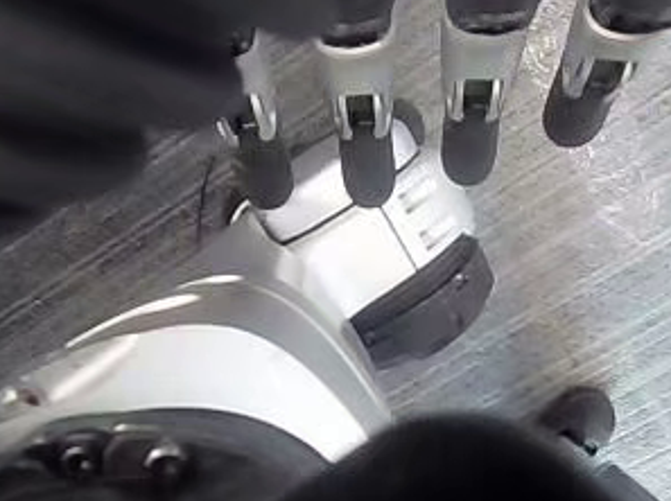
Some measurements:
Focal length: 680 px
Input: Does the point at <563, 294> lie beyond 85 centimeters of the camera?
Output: Nope
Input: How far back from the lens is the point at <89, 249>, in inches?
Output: 26.6 inches
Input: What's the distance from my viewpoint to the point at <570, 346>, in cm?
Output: 67.7 centimeters
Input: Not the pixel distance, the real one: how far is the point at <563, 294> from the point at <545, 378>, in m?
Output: 0.087 meters
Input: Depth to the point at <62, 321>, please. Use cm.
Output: 68.7 centimeters
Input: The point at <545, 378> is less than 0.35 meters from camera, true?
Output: Nope
